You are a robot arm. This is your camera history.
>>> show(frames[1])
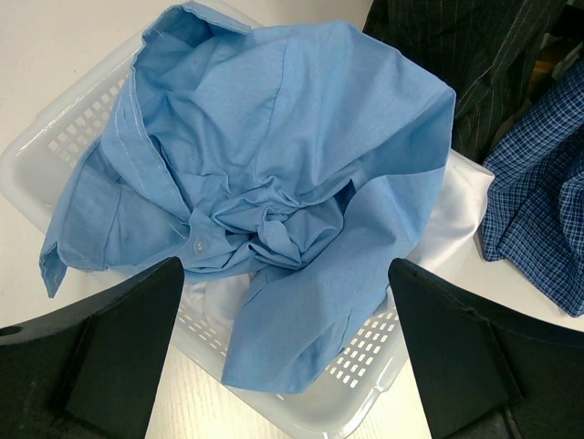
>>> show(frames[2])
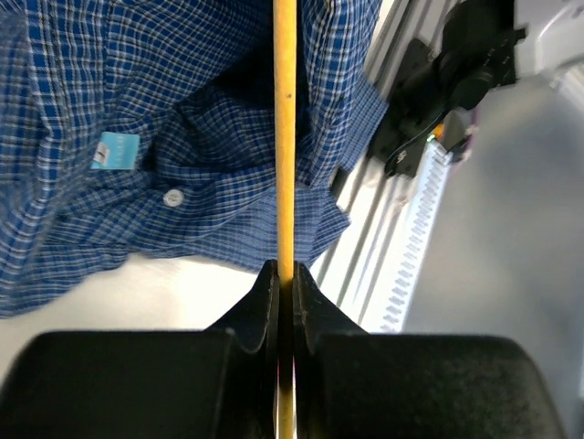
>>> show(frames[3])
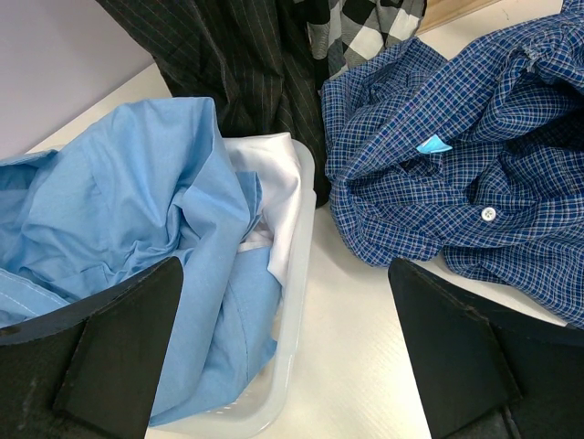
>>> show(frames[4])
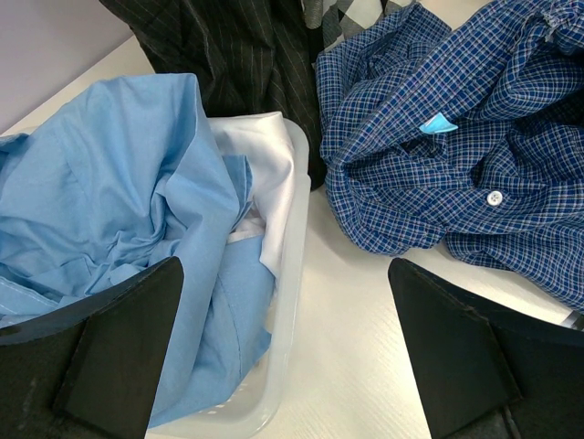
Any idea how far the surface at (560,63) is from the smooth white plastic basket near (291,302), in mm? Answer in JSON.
{"answer_mm": 255}
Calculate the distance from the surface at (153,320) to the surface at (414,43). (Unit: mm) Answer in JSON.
{"answer_mm": 403}
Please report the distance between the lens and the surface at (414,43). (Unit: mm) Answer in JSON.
{"answer_mm": 392}
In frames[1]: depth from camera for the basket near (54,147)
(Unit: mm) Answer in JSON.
{"answer_mm": 304}
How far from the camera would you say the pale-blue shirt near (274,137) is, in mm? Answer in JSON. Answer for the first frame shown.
{"answer_mm": 271}
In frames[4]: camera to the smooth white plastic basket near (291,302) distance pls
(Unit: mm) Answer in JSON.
{"answer_mm": 262}
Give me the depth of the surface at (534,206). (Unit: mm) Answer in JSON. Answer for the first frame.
{"answer_mm": 368}
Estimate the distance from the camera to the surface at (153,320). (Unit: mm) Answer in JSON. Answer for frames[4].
{"answer_mm": 116}
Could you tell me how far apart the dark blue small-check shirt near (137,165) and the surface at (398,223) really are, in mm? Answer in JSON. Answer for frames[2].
{"answer_mm": 292}
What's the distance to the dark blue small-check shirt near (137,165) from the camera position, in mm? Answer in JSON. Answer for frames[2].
{"answer_mm": 243}
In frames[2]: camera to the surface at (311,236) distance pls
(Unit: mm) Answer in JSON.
{"answer_mm": 346}
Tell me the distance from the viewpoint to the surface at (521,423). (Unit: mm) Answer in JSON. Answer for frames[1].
{"answer_mm": 70}
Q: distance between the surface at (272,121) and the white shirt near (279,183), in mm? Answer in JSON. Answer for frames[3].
{"answer_mm": 138}
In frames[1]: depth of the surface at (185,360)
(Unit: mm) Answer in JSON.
{"answer_mm": 344}
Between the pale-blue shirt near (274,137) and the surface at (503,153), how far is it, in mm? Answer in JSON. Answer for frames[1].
{"answer_mm": 216}
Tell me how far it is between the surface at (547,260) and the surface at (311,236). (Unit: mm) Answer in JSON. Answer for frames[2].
{"answer_mm": 401}
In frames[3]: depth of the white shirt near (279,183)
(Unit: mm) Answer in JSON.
{"answer_mm": 315}
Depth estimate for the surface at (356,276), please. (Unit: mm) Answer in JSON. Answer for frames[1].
{"answer_mm": 233}
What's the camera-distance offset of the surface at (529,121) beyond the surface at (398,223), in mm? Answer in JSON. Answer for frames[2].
{"answer_mm": 146}
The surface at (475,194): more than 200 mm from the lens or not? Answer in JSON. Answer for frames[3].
{"answer": true}
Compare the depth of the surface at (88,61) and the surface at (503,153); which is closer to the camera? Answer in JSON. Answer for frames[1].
{"answer": "surface at (503,153)"}
